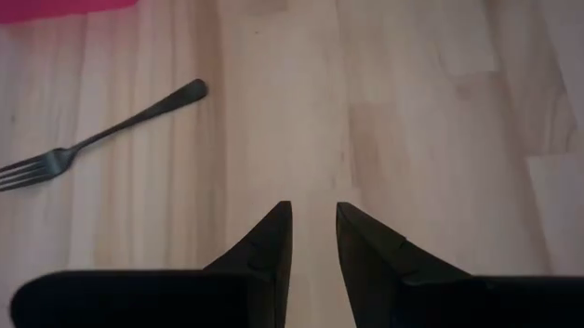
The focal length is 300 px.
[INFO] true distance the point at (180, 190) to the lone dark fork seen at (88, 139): 10.2 cm.
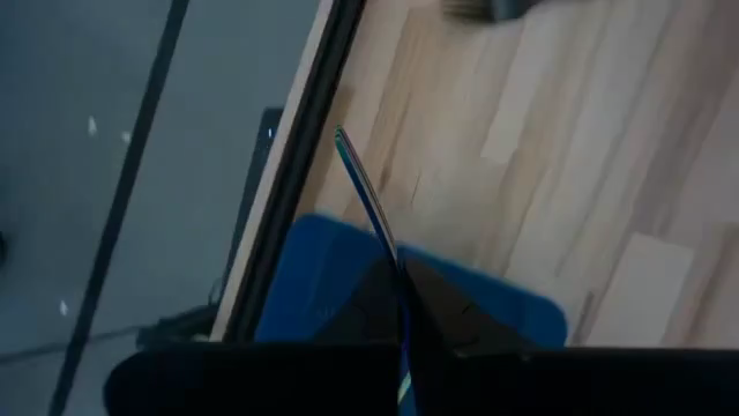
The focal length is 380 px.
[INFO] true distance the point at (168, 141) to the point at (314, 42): 123.6 cm.
